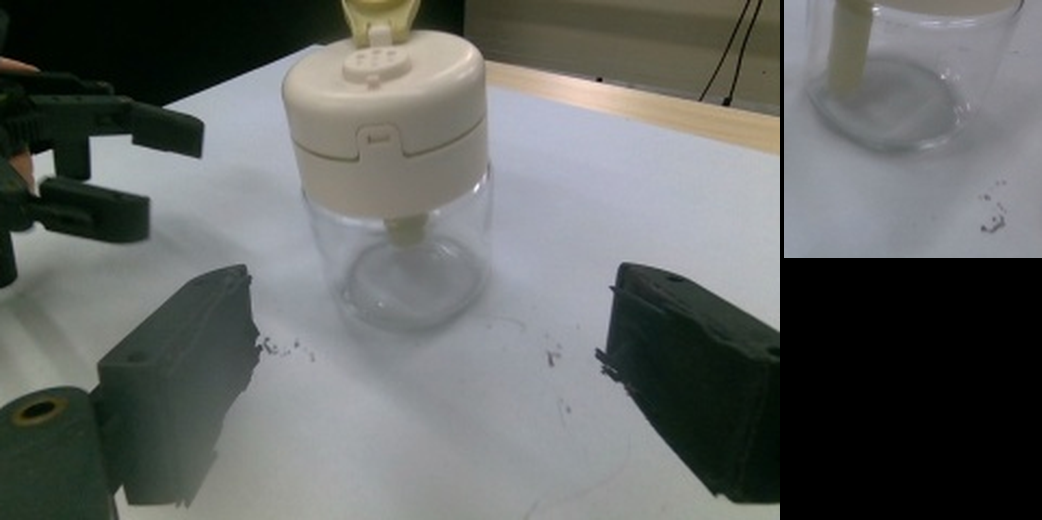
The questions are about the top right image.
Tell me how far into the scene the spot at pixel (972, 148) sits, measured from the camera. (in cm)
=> about 19.9 cm
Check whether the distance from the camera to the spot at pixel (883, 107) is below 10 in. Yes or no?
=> yes
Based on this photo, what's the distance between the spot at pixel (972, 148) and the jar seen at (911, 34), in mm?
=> about 69 mm
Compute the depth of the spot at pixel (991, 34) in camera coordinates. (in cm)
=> about 16.3 cm
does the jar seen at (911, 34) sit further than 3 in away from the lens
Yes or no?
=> yes
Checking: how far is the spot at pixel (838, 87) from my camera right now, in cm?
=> about 16.8 cm
